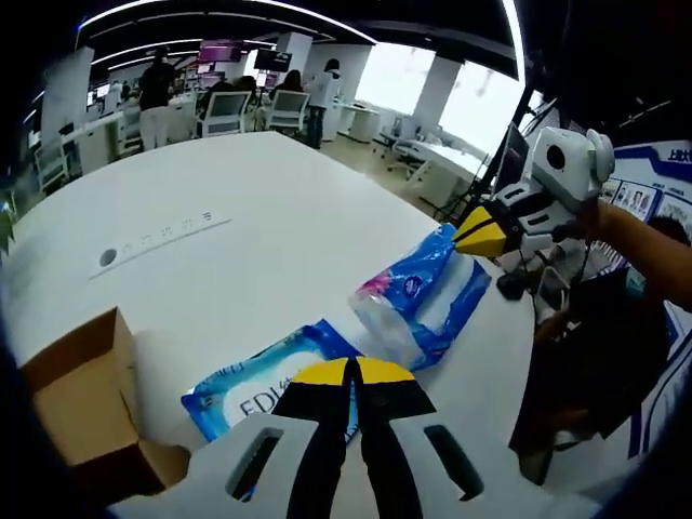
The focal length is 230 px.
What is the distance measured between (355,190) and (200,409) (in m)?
0.552

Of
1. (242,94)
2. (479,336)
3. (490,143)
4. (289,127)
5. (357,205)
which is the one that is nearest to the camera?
(479,336)

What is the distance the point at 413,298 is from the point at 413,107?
200.93 inches

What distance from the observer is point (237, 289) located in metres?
0.266

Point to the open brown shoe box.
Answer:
(74, 400)

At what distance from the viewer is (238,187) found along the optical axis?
44.4 centimetres

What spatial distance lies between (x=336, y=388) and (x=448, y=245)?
16.3 cm

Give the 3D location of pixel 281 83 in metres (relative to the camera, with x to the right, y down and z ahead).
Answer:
(-0.929, -2.238, 2.206)

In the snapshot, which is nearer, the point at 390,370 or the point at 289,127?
the point at 390,370

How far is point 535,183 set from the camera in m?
0.177

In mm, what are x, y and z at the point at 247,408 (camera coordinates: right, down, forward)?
(-87, 122, 142)

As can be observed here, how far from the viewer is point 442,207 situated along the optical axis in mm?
2713

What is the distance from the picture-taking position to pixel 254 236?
346 mm

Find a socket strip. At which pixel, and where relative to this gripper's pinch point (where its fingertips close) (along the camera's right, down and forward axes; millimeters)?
(162,230), offset (-325, -97, 164)

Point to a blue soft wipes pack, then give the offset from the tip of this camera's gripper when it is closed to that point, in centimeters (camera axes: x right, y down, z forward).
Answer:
(402,305), offset (4.2, -1.2, 5.7)

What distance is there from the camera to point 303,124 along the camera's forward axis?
113.78 inches

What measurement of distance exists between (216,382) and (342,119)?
4967 millimetres

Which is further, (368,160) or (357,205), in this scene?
(368,160)

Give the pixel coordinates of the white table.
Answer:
(260,205)

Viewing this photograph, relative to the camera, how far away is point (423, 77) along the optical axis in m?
3.549

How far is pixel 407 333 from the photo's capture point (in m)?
0.181
